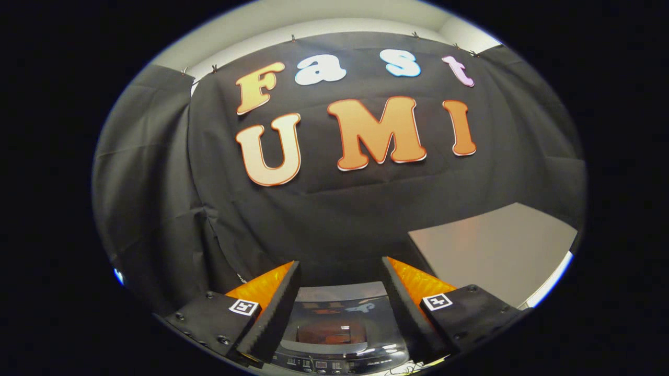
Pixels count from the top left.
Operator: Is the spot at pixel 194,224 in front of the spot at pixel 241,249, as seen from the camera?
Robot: Yes.
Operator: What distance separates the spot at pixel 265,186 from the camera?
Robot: About 711 millimeters.
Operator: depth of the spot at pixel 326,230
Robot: About 736 millimeters.
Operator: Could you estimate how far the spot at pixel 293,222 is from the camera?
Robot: About 739 millimeters.
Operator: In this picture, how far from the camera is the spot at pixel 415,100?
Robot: About 579 millimeters.
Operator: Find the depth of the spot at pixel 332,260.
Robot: About 773 millimeters.
